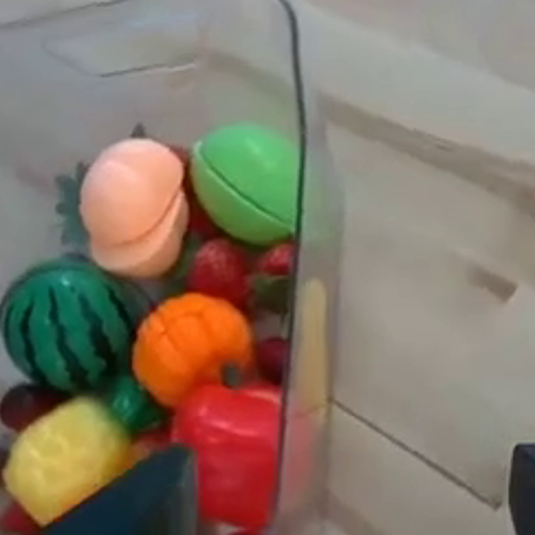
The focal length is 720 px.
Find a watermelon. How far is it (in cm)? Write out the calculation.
Location: (71, 311)
Opposite edges: (49, 386), (84, 261)
Apparent size = sqrt((84 - 49)^2 + (386 - 261)^2) = 130 px
Actual size ≈ 5.8 cm
Depth = focal length * actual size / apparent size = 720 * 5.8 / 130 = 32.1 cm
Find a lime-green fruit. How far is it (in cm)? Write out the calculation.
Location: (243, 155)
Opposite edges: (246, 124), (246, 241)
Apparent size = 241 - 124 = 117 px
Actual size ≈ 5.5 cm
Depth = focal length * actual size / apparent size = 720 * 5.5 / 117 = 33.8 cm
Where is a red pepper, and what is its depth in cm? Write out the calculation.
Location: (227, 417)
Opposite edges: (222, 521), (227, 389)
Apparent size = sqrt((227 - 222)^2 + (521 - 389)^2) = 132 px
Actual size ≈ 5.1 cm
Depth = focal length * actual size / apparent size = 720 * 5.1 / 132 = 27.8 cm
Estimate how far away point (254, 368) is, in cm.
30.1
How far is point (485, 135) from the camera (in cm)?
33.9
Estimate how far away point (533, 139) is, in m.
0.331
